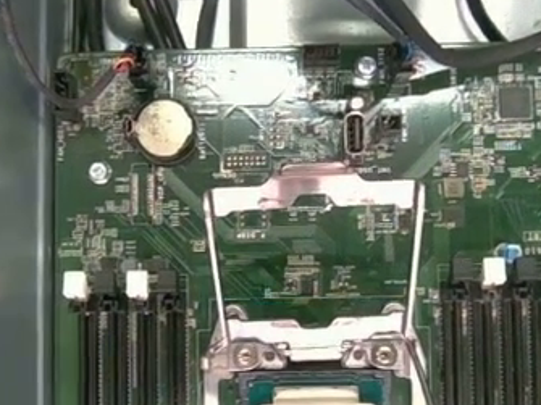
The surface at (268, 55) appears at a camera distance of 23.3 cm.
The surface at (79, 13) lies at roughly 25.2 cm from the camera.
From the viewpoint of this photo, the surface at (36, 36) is 22.4 cm away.
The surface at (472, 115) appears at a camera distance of 22.8 cm.
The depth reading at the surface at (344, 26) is 24.8 cm.
